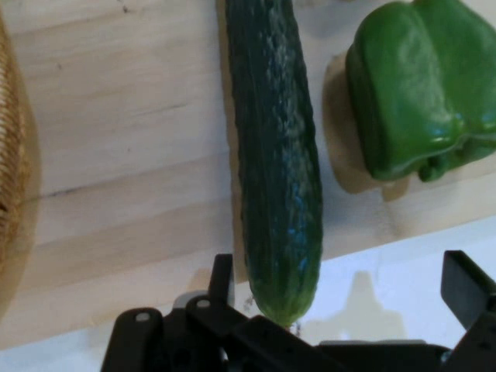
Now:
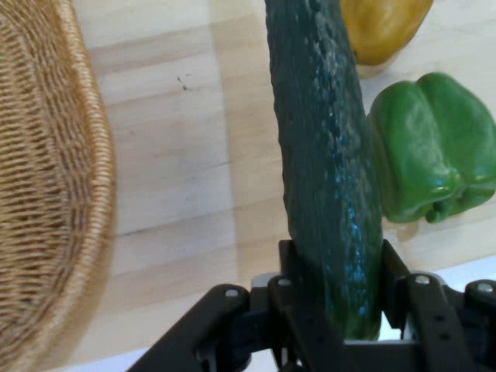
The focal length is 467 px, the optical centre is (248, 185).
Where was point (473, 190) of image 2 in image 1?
[478, 140]
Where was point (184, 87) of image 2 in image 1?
[124, 9]
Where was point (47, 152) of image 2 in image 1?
out of view
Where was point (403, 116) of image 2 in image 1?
[395, 46]
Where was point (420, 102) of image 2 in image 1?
[416, 28]
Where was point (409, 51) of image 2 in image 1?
out of view
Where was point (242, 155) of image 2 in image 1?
[196, 96]
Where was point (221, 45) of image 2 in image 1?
out of view
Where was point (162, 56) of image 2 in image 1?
out of view
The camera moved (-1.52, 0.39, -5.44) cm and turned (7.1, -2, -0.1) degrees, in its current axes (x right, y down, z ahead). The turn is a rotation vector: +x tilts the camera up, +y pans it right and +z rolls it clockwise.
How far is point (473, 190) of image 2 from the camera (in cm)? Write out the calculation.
Same point in image 1: (478, 140)
Lens distortion: small
With the camera's turn undone = (478, 140) rotated by (-7.1, 2, 0.1) degrees = (498, 198)
Disparity in x = 498 − 473 = 25 px
Pixels from centre = 498 − 248 = 250 px
Depth = (focal length × move right − pixels from centre × move ahead) ÷ disparity = (467 × (-1.52) − 250 × (-5.44)) ÷ 25 = (-709.84 − (-1360)) ÷ 25 = 650.16 ÷ 25 = 26.0 cm
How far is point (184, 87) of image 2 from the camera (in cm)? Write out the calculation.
Same point in image 1: (124, 9)
Lens distortion: small
With the camera's turn undone = (124, 9) rotated by (-7.1, 2, 0.1) degrees = (146, 73)
Disparity in x = 146 − 184 = -38 px
Pixels from centre = 146 − 248 = -102 px
Depth = (focal length × move right − pixels from centre × move ahead) ÷ disparity = (467 × (-1.52) − (-102) × (-5.44)) ÷ (-38) = (-709.84 − 554.88) ÷ (-38) = -1264.72 ÷ (-38) = 33.3 cm
